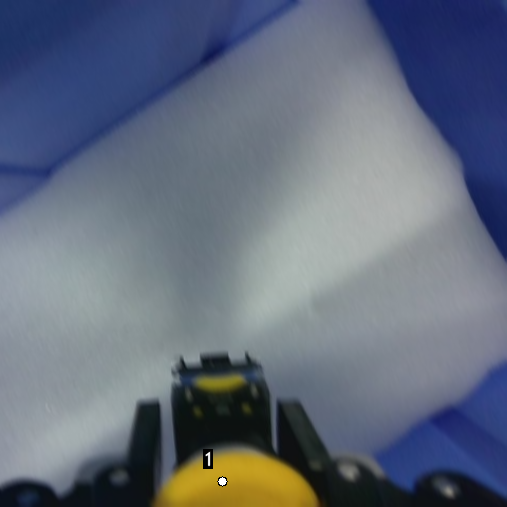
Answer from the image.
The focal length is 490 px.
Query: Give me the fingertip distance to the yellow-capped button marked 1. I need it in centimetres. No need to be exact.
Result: about 5 cm
